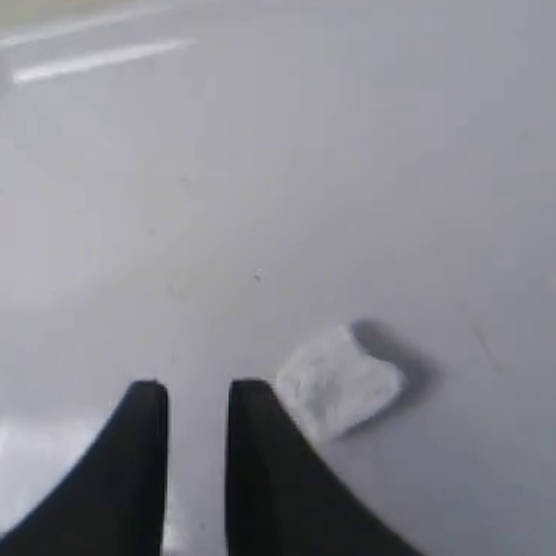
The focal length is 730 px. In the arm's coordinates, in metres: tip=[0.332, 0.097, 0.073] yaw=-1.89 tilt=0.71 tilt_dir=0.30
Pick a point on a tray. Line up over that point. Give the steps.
Tray: pixel (411, 141)
Where the gripper would land: (345, 419)
Error right in the picture ≈ 0.021 m
Error up in the picture ≈ 0.079 m
Picture right, in the arm's axes = (cos(yaw), sin(yaw)) = (cos(-1.89), sin(-1.89)) = (-0.314, -0.949)
Picture up, in the arm's axes = (-sin(yaw), cos(yaw)) = (0.949, -0.314)
Move = error right · picture right + error up · picture up = 0.021 · (-0.314, -0.949) + 0.079 · (0.949, -0.314) = (0.068, -0.045) m
Target = tip + move = (0.332, 0.097) + (0.068, -0.045) = (0.400, 0.052) m
Length of the move = √(0.068² + (-0.045)²) = 0.082 m
Lined up before moving (within 0.02 m)? 0.082 ≥ 0.02, so no
